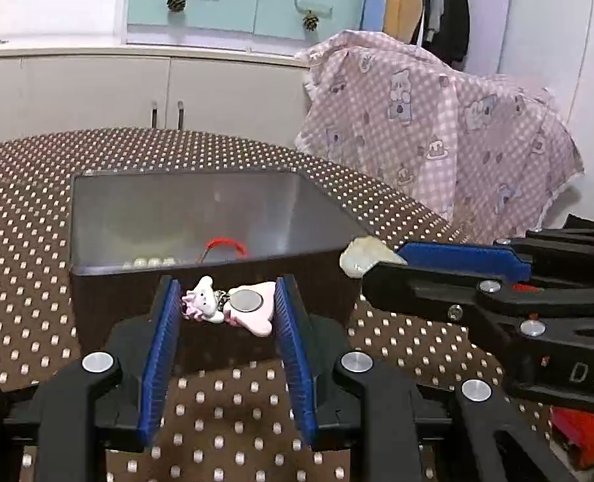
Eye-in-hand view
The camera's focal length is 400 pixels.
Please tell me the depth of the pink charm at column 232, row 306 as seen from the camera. 12.3 cm
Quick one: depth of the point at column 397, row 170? 94.2 cm
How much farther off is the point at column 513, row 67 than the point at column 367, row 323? 101.5 cm
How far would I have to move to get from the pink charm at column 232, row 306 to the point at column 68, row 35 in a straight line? 137.9 cm
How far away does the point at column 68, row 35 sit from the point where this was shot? 105.9 cm
